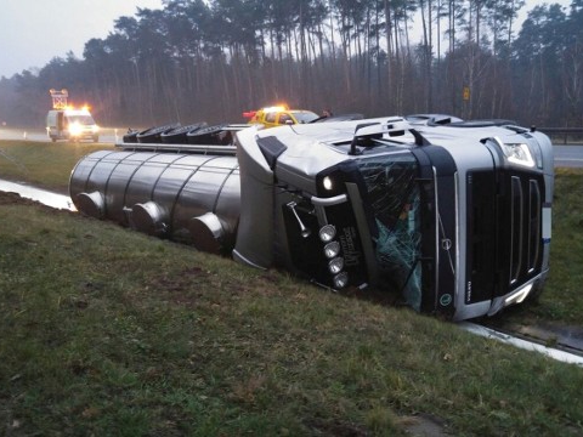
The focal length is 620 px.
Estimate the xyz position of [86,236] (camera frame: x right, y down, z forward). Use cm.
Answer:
(-263, 23, 798)

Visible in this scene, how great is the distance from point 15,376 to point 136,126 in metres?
63.1

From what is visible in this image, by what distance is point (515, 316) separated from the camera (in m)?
7.05

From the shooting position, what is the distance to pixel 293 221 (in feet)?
20.8

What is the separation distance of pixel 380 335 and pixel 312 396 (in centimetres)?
130

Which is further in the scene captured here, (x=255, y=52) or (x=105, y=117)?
(x=105, y=117)

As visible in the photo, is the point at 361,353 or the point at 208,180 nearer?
the point at 361,353

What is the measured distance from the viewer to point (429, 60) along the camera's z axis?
44684 mm

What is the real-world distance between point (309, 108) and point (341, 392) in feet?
158

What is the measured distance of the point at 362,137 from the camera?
20.8 ft

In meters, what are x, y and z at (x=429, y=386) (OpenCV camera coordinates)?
(0.85, 1.04, 3.82)

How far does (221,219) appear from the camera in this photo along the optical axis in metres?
8.32

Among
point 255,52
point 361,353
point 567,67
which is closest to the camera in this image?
point 361,353

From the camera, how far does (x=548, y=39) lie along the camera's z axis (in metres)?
51.7

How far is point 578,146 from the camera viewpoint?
2106 cm

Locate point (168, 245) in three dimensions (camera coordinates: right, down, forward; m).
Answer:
(-1.65, 0.37, 8.29)

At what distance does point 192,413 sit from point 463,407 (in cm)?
155

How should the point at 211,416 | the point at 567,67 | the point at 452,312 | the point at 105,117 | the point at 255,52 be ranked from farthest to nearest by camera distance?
the point at 105,117 > the point at 255,52 > the point at 567,67 > the point at 452,312 > the point at 211,416

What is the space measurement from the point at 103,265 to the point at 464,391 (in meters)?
3.90

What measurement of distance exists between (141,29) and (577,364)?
70.7 meters

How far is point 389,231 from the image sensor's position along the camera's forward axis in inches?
225

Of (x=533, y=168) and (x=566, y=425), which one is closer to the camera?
(x=566, y=425)

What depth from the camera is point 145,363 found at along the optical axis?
12.7ft
